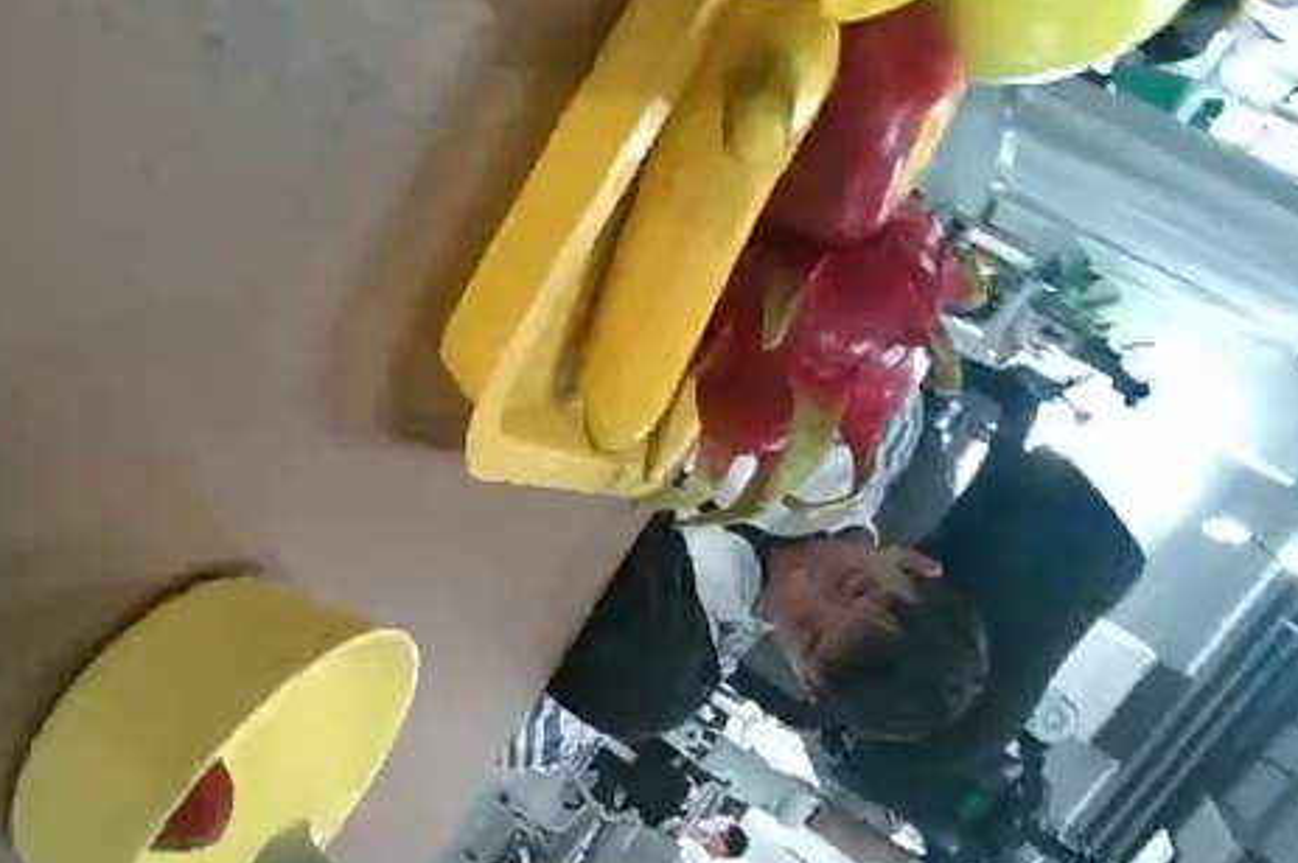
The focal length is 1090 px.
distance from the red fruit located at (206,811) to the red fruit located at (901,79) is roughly 11 in
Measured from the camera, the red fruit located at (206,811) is 11 in away.
